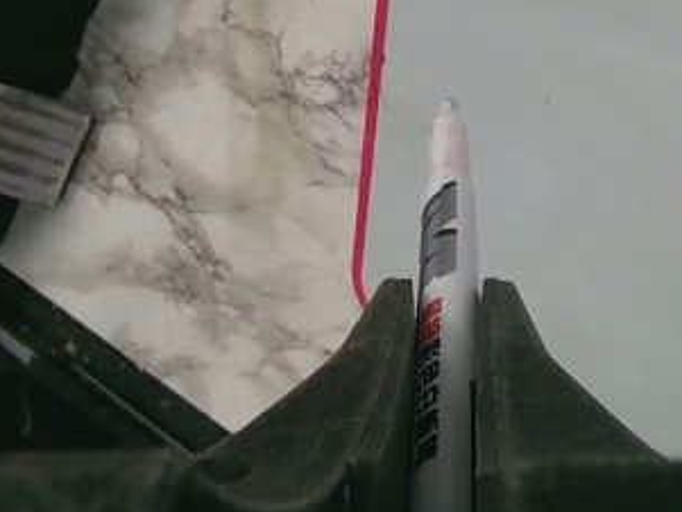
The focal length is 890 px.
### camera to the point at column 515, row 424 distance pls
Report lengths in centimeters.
8.6 centimeters

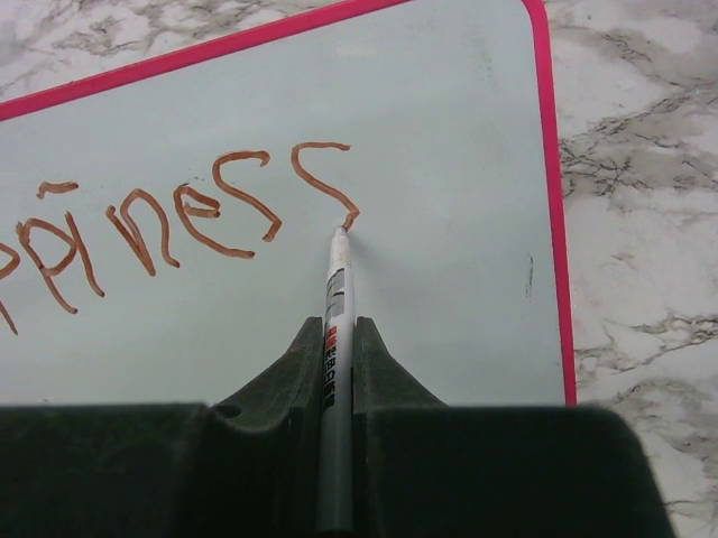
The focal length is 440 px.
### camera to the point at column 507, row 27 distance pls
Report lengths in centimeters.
15.6 centimeters

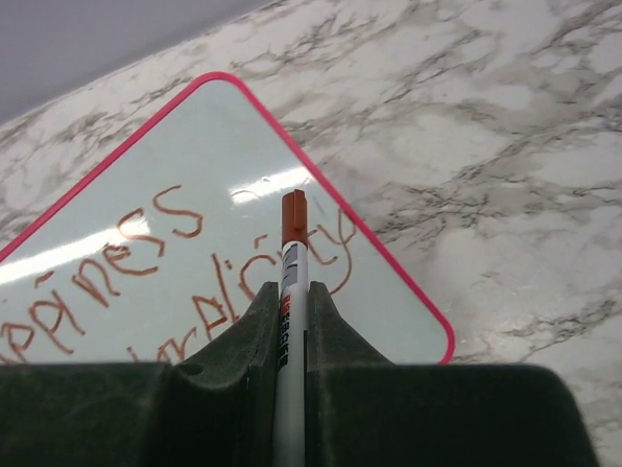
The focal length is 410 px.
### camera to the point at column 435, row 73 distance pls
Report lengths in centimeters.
43.9 centimeters

